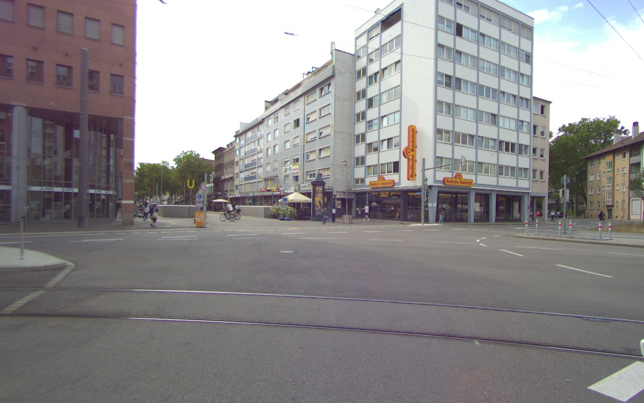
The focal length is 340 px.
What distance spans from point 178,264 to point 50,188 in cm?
2047

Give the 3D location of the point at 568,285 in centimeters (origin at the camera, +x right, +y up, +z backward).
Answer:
(470, -154, -652)

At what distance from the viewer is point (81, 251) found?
31.9 ft

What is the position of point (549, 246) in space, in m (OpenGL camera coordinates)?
(8.33, -1.58, -12.52)

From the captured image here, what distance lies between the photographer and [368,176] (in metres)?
43.9

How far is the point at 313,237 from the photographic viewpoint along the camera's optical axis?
1362cm

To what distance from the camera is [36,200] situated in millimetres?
24964

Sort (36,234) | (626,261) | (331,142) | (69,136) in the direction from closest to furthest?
(626,261), (36,234), (69,136), (331,142)

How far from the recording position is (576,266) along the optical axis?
8501mm

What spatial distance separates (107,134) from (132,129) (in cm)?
566

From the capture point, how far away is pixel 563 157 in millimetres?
79642

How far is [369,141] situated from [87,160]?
31.2 meters

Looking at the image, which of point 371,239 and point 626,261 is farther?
point 371,239

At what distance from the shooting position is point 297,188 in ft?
172

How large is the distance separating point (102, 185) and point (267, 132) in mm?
43451

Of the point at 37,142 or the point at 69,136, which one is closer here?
the point at 69,136

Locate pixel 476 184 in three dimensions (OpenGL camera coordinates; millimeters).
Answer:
(17793, 1845, -39448)

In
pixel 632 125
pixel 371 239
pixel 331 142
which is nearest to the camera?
pixel 371 239

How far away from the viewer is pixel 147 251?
9503 mm

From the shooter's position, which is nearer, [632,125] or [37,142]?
[37,142]

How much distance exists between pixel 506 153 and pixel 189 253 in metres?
41.8

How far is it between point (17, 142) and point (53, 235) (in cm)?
1055

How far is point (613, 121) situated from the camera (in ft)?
248
